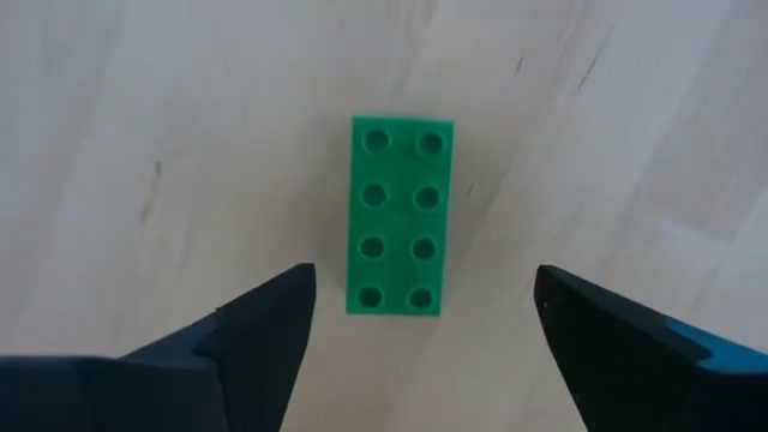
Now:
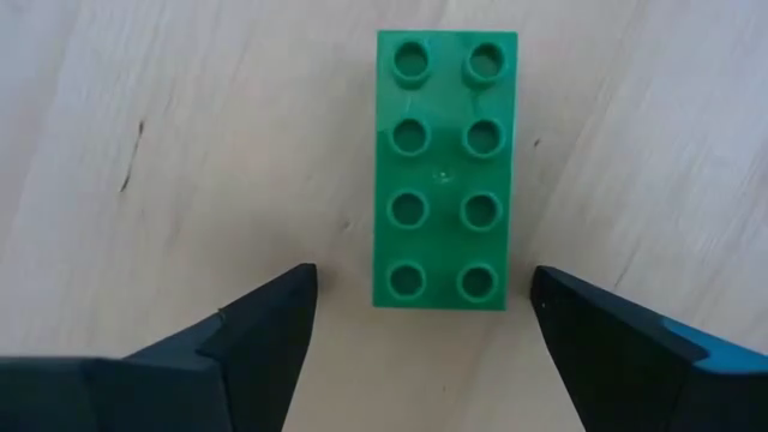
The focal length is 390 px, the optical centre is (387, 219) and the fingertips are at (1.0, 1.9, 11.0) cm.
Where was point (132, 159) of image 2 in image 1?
[150, 191]
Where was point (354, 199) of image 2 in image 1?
[332, 221]
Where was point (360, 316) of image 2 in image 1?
[335, 318]
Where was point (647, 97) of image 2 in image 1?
[551, 157]
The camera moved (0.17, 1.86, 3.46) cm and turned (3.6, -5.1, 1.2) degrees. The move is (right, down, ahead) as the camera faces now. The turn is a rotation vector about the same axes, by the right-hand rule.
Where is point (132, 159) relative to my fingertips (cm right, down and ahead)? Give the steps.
Match in image 1: (150, 191)
Lens distortion: small
With the camera's turn undone = (150, 191) rotated by (-3.6, 5.1, -1.2) degrees = (195, 221)
Parallax in x = 195 - 132 = 63 px
Pixels from centre = 195 - 387 = -192 px
Depth = (focal length · move right - pixels from centre · move ahead) / parallax = (390 · 0.17 - (-192) · 3.46) / 63 = (66.3 - (-664.32)) / 63 = 730.62 / 63 = 11.6 cm
Right of the camera = (x - centre x) · depth / focal length = (132 - 387) · 11.6 / 390 = -7.6 cm
Down from the camera = (y - centre y) · depth / focal length = (159 - 219) · 11.6 / 390 = -1.8 cm
From the fingertips = (right, down, depth) - fingertips = (-7.6, -1.8, 11.6) - (1.0, 1.9, 11.0) = (-8.6, -3.7, 0.6) cm
If I closed now, would that point be between the fingertips? no
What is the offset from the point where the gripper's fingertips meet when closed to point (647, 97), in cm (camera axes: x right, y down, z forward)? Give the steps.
Match in image 1: (551, 157)
Lens distortion: small
With the camera's turn undone = (551, 157) rotated by (-3.6, 5.1, -1.2) degrees = (591, 176)
Parallax in y = 176 - 97 = 79 px
Pixels from centre = 176 - 219 = -43 px
Depth = (focal length · move down - pixels from centre · move ahead) / parallax = (390 · 1.86 - (-43) · 3.46) / 79 = (725.4 - (-148.78)) / 79 = 874.18 / 79 = 11.1 cm
Right of the camera = (x - centre x) · depth / focal length = (647 - 387) · 11.1 / 390 = 7.4 cm
Down from the camera = (y - centre y) · depth / focal length = (97 - 219) · 11.1 / 390 = -3.5 cm
From the fingertips = (right, down, depth) - fingertips = (7.4, -3.5, 11.1) - (1.0, 1.9, 11.0) = (6.4, -5.4, 0.1) cm
If I closed now, would that point be between the fingertips? no
